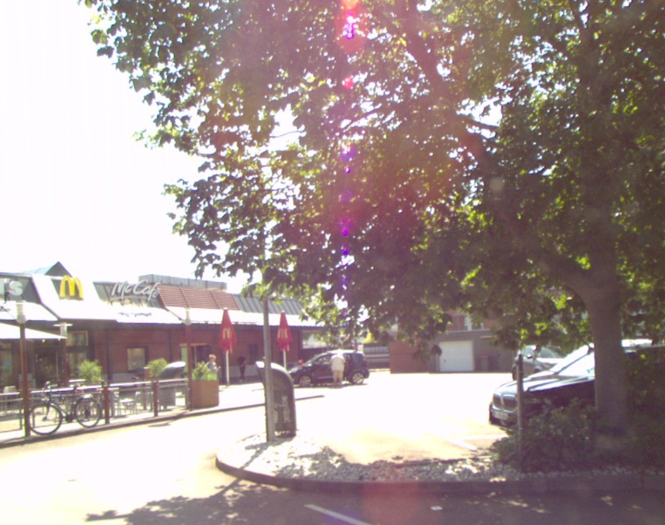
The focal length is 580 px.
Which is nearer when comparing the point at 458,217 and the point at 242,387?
the point at 458,217

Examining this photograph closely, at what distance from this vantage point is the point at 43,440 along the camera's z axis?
12.2 meters

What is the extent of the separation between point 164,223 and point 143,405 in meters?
10.9

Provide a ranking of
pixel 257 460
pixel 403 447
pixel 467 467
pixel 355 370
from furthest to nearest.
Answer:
1. pixel 355 370
2. pixel 403 447
3. pixel 257 460
4. pixel 467 467

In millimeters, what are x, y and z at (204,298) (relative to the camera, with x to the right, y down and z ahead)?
(-7055, 2063, 32038)

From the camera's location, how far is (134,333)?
2791cm

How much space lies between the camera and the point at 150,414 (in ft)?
48.9

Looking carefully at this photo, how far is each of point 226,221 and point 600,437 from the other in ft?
20.0

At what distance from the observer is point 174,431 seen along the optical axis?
13476 mm

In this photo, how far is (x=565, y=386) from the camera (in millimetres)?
9406

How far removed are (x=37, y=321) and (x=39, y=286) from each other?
104 inches

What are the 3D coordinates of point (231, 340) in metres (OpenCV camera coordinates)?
(-4.87, 3.85, 27.88)

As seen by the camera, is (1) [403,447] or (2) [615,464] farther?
(1) [403,447]

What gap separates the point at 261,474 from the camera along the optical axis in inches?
312

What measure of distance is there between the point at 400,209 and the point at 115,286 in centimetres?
2213

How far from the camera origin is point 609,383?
7377 mm

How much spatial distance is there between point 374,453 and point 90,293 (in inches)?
782

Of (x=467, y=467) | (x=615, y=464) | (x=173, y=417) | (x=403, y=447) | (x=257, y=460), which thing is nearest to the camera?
(x=615, y=464)

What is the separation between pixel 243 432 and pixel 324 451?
3.83 m

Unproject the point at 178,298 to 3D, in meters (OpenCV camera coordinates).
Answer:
(-8.03, 1.98, 30.35)

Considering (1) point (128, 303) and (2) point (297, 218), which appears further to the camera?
(1) point (128, 303)

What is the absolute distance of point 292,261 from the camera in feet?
25.5

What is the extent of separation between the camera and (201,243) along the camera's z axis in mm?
8044
